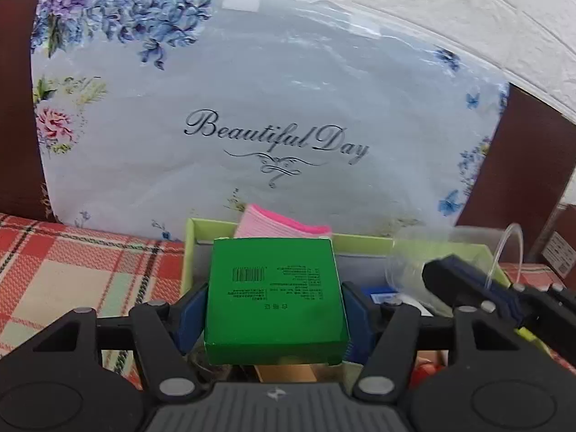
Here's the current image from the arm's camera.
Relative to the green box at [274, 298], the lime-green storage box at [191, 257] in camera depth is farther.
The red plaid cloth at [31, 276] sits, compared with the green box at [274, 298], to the left in the photo.
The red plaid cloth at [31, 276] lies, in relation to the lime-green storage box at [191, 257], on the left side of it in the image.
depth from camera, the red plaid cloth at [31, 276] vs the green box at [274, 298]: farther
